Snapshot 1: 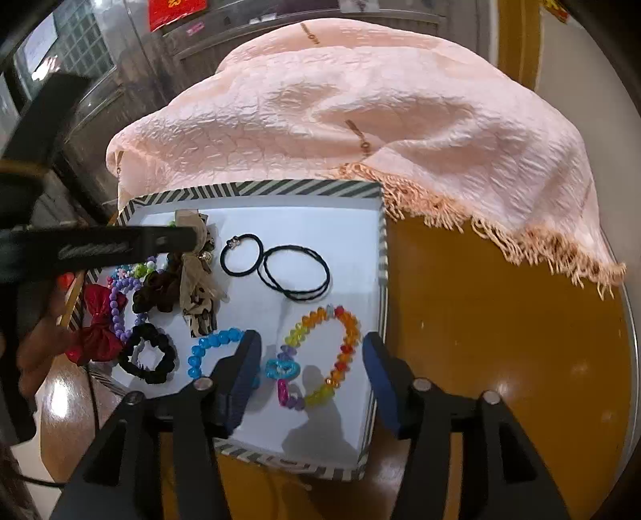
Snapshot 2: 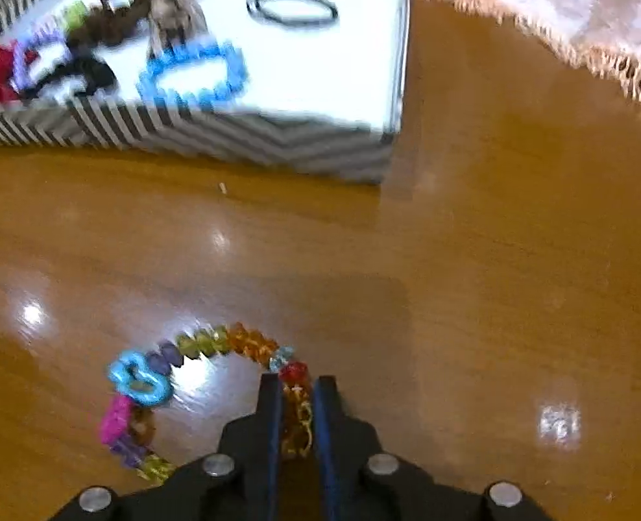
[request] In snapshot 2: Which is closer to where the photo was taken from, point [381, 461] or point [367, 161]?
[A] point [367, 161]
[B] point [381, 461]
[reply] [B]
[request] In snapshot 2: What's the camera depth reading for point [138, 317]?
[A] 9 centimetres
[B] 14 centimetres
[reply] [B]
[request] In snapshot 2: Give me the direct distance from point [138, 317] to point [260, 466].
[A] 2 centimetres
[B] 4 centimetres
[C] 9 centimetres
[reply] [C]
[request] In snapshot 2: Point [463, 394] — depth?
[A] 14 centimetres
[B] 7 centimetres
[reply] [A]
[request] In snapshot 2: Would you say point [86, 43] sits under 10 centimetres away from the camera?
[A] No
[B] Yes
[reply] [A]
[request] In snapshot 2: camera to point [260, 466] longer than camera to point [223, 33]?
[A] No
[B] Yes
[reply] [A]
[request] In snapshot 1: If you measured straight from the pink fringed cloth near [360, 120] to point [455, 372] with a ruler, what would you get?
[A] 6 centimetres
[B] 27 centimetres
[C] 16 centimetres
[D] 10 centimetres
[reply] [B]
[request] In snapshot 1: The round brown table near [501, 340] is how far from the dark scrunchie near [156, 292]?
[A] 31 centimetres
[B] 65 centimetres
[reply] [A]
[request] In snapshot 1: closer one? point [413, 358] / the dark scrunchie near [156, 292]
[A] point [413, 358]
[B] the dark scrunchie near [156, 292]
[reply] [A]
